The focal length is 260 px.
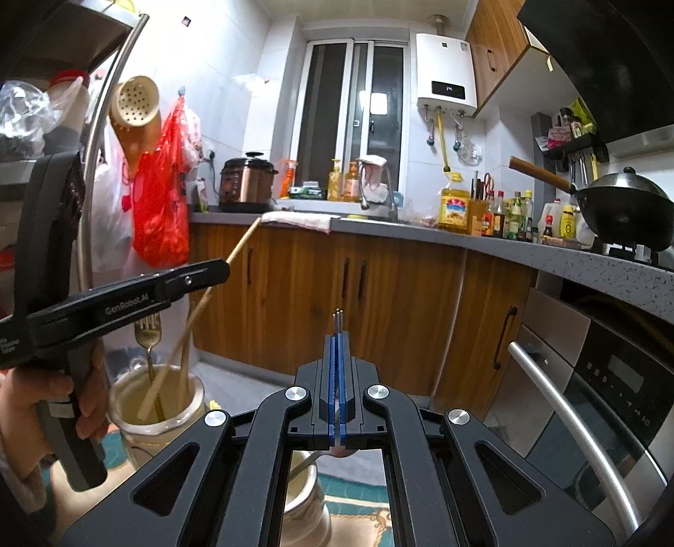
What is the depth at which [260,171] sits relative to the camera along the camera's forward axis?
3.724ft

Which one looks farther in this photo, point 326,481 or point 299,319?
point 299,319

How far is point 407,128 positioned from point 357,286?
3.810ft

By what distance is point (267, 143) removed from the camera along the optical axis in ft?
4.46

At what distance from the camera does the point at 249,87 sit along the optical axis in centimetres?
126.0

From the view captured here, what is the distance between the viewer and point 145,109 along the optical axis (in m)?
0.61

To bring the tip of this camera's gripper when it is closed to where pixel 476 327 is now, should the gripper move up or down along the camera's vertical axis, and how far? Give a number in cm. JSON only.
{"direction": "down", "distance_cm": 11.1}

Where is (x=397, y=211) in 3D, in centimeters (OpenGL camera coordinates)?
(31.6, 35.6, -132.1)

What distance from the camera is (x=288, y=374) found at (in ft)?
3.70

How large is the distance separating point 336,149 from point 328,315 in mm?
1131

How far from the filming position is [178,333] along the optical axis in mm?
1095

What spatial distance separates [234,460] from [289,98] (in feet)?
6.26

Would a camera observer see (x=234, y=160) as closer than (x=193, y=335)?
Yes

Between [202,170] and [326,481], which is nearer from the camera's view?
[326,481]

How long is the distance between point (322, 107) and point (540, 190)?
1.47 m

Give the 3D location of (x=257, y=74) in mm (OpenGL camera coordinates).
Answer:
(-530, 1356, -1268)

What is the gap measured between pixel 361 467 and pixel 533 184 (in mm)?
1502

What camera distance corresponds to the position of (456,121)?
4.007 feet

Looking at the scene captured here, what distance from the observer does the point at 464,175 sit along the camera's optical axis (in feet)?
3.99

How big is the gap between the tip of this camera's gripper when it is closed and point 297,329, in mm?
968

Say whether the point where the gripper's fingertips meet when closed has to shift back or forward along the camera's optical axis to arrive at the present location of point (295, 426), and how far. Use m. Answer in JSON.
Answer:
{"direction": "back", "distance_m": 0.059}

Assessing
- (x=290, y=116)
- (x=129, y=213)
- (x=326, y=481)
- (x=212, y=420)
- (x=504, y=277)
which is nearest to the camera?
(x=212, y=420)

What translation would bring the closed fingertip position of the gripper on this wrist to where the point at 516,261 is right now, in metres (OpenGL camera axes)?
(0.364, 0.072, -0.308)

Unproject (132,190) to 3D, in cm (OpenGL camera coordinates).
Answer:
(-66.1, 28.3, -60.7)

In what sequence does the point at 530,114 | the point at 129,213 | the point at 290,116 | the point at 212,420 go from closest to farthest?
1. the point at 212,420
2. the point at 129,213
3. the point at 530,114
4. the point at 290,116

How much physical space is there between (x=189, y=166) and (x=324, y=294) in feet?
2.47

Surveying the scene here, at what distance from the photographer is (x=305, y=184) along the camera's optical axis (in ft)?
5.13
